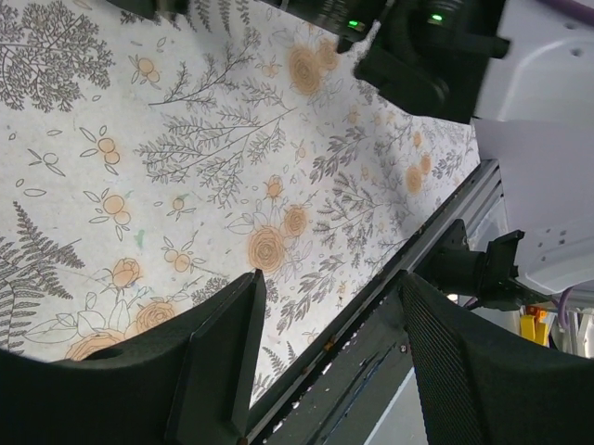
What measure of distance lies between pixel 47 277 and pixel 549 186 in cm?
76.9

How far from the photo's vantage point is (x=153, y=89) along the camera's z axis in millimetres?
279

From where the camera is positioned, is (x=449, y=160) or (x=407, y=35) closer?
(x=407, y=35)

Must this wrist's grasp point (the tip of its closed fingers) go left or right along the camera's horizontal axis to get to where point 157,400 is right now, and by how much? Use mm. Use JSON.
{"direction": "left", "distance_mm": 35}

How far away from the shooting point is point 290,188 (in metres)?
0.366

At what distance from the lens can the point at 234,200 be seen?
325 mm

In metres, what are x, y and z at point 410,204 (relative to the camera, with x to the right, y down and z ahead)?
(0.151, -0.024, 0.514)

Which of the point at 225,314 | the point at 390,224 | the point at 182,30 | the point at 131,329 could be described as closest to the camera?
the point at 225,314

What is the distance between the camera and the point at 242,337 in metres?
0.116

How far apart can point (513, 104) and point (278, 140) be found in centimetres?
19.4

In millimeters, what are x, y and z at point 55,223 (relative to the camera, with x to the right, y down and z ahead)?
(-137, 1, 241)

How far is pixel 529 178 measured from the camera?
71.6 cm

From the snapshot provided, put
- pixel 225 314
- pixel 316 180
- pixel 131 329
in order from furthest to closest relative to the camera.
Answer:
pixel 316 180 → pixel 131 329 → pixel 225 314

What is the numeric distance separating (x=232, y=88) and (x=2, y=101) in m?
0.149

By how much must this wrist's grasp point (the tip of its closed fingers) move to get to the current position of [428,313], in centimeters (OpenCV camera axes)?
(2.1, 0.3, -4.8)

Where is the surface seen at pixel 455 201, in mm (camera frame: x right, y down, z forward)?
(250, -33, 607)

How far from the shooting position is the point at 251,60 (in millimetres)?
335

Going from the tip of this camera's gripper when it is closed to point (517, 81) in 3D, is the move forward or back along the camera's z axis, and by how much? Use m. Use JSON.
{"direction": "forward", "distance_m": 0.068}

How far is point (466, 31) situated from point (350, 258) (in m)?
0.259

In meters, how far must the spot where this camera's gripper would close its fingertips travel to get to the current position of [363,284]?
0.306

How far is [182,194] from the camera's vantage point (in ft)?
0.965

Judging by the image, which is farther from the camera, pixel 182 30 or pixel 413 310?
pixel 182 30

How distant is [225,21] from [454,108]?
19.0 cm

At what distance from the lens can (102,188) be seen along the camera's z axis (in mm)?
258

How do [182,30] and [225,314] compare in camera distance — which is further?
[182,30]

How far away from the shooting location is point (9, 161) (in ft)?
0.742

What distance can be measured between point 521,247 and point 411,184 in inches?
6.12
